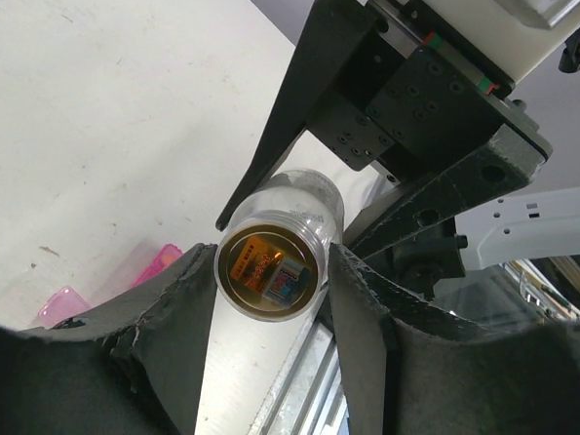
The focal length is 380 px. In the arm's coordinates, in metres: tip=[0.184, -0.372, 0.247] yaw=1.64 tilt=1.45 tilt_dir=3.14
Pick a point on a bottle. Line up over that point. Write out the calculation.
Bottle: pixel (281, 232)
Spot straight below the gripper: (271, 251)
Offset right in the picture ≈ -0.006 m, ignoring height (the point only appears right of the landing spot because of the viewpoint)
Offset up in the picture ≈ -0.001 m
Picture right, in the arm's axes = (cos(yaw), sin(yaw)) = (cos(1.64), sin(1.64)) = (-0.069, 0.998)
Picture up, in the arm's axes = (-sin(yaw), cos(yaw)) = (-0.998, -0.069)
Move = offset right × picture right + offset up × picture up = -0.006 × (-0.069, 0.998) + (-0.001) × (-0.998, -0.069) = (0.001, -0.006) m
New position = tip + move = (0.184, -0.372) + (0.001, -0.006) = (0.185, -0.378) m
Length of the move = √(0.001² + (-0.006)²) = 0.006 m
Lined up before moving (within 0.02 m)? 0.006 < 0.02, so yes
